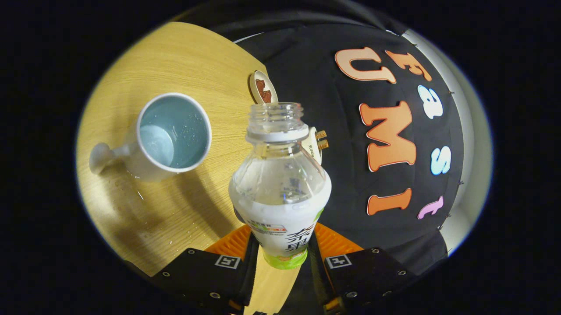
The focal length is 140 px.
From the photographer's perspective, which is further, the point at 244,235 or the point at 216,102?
the point at 216,102

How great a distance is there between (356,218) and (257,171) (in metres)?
0.826

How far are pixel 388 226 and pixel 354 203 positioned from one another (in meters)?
0.351

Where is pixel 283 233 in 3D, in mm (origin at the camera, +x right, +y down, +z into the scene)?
(-1, 48, 77)

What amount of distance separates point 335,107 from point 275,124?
2.143 feet

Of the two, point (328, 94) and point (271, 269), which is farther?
point (328, 94)

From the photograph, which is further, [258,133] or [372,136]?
[372,136]

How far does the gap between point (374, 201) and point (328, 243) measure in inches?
28.23

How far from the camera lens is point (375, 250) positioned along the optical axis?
0.065 m

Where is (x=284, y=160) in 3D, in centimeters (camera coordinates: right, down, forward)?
(0.0, -0.2, 7.6)

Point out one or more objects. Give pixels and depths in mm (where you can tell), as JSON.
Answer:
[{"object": "cup", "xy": [168, 135], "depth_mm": 163}, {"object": "table", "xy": [184, 65]}]

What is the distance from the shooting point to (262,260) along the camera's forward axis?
1.090ft

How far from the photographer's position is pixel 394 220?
62.1 cm

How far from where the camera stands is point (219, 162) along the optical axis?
296 mm

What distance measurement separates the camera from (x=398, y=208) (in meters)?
0.598

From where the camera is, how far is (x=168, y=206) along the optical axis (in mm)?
148

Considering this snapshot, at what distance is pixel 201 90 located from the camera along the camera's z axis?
0.828 ft

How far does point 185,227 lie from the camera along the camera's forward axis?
0.530 ft
